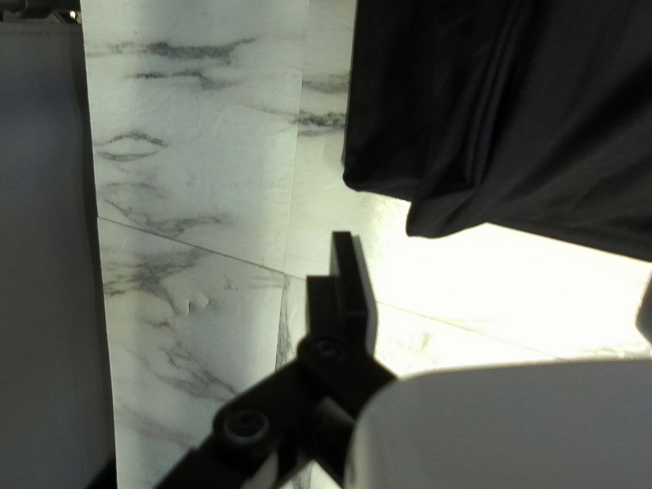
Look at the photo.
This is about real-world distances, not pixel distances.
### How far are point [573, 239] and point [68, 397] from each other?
41.0 centimeters.

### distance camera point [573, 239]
25.4 centimeters.

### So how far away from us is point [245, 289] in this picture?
34.6 centimeters.

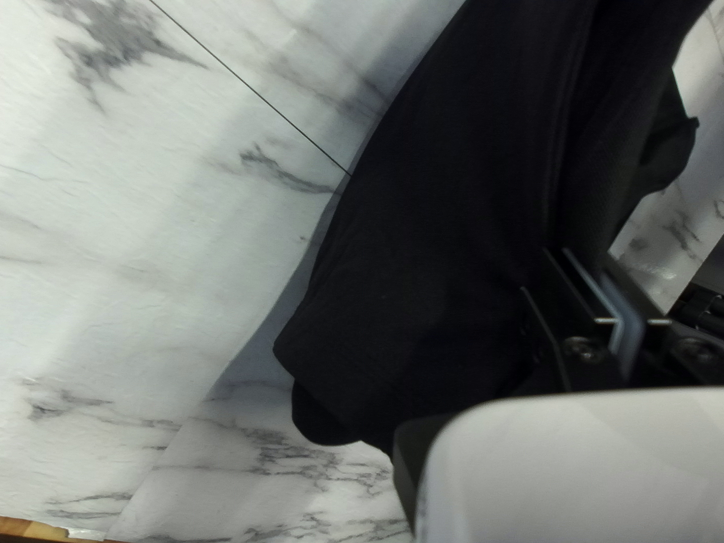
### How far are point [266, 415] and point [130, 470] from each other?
8.9 centimeters.

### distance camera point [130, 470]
32.4 centimeters.

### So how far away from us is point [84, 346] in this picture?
28.1 centimeters.

